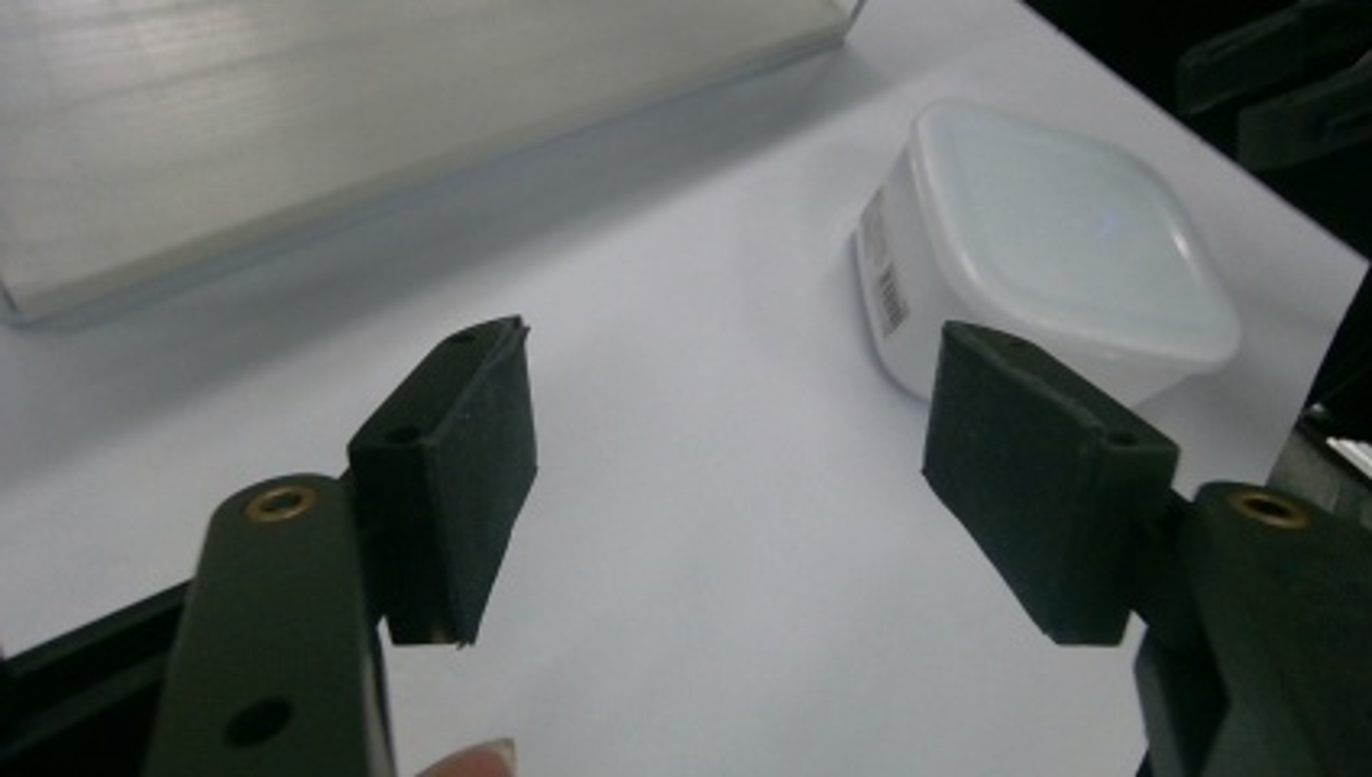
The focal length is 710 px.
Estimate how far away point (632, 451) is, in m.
0.23
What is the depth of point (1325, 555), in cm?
6.5
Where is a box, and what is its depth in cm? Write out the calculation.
Position in the image: (1050, 244)
Opposite edges: (855, 246), (1208, 257)
Apparent span = sqrt((1208 - 855)^2 + (257 - 246)^2) = 353 px
Real span: about 13.3 cm
Depth = focal length * real span / apparent span = 710 * 13.3 / 353 = 26.8 cm
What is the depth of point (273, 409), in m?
0.20
